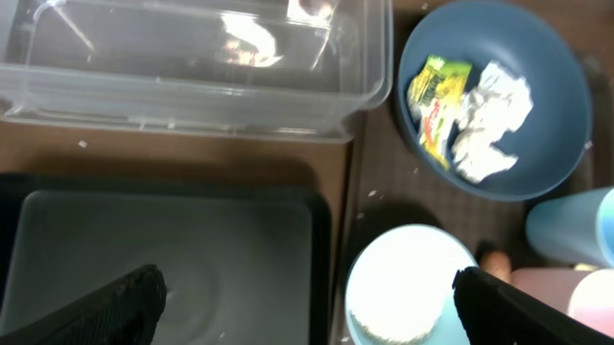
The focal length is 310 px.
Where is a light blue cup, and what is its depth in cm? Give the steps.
Position in the image: (570, 220)
Edges: (569, 196), (569, 262)
Size in the image = 262 - 196 = 66 px
Physical size ≈ 6.1 cm
Depth = focal length · physical size / size in the image = 310 · 6.1 / 66 = 28.7 cm
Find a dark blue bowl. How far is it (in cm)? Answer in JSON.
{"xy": [476, 33], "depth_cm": 33.6}
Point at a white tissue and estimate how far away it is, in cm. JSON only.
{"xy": [497, 103], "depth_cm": 30.5}
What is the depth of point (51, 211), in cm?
26.4
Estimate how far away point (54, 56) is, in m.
0.285
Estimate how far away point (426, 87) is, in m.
0.325
